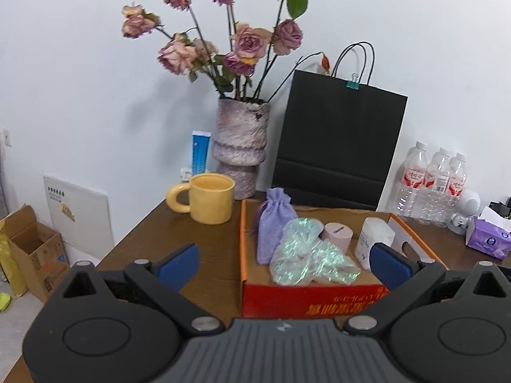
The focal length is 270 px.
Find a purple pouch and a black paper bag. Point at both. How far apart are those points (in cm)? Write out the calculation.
Purple pouch: at (278, 211), depth ≈ 48.1 cm
Black paper bag: at (340, 133), depth ≈ 56.3 cm
Offset across the image ≈ 20.3 cm
Depth offset = 56.3 - 48.1 = 8.2 cm
Total distance = √(offset across the image² + depth offset²) = √(20.3² + 8.2²) = 21.9 cm
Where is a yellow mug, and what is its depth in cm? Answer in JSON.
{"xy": [210, 191], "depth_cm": 50.1}
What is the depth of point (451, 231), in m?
0.684
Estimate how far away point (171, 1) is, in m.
0.406
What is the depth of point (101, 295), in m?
0.062
